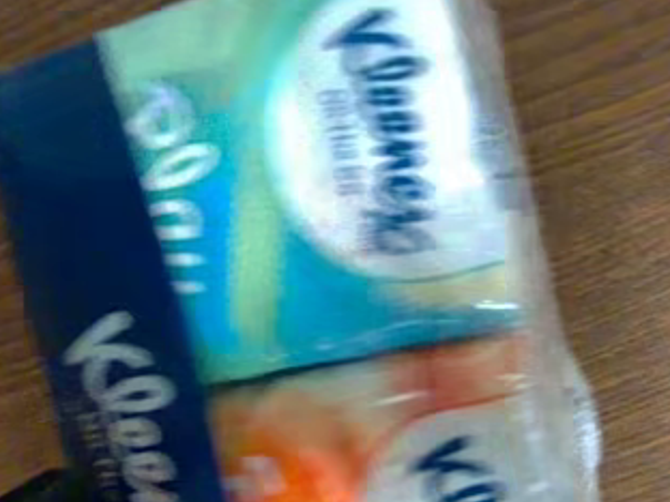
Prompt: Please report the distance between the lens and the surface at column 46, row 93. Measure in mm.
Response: Estimated at 99 millimetres.

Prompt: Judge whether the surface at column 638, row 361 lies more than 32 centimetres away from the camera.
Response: nope

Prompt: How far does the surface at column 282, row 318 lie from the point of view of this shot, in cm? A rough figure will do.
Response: It's about 9 centimetres away.

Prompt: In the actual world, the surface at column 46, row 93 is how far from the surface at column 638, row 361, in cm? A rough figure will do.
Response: I get 12 centimetres.

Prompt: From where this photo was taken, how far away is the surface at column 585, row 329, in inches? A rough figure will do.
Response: Roughly 5 inches from the viewpoint.

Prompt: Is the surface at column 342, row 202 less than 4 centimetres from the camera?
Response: nope

